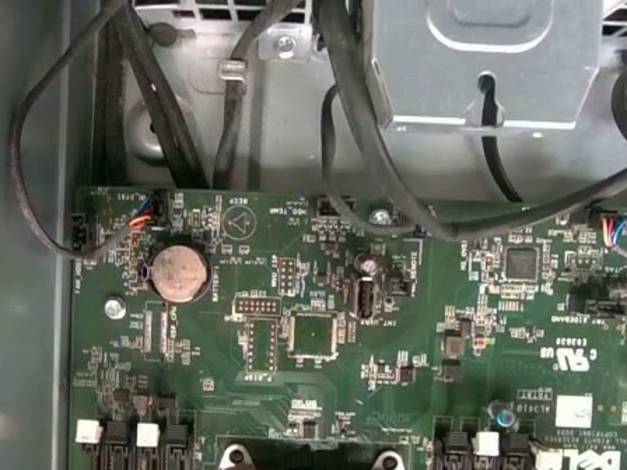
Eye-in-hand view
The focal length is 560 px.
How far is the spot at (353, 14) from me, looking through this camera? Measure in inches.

Depth: 5.5in.

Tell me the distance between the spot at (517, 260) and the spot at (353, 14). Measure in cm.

The distance is about 11.2cm.

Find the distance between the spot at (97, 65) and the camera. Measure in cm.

Close to 21.2cm.

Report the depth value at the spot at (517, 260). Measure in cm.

I'd estimate 20.5cm.

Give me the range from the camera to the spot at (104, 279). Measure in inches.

Roughly 7.9in.

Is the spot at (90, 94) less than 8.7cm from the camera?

No

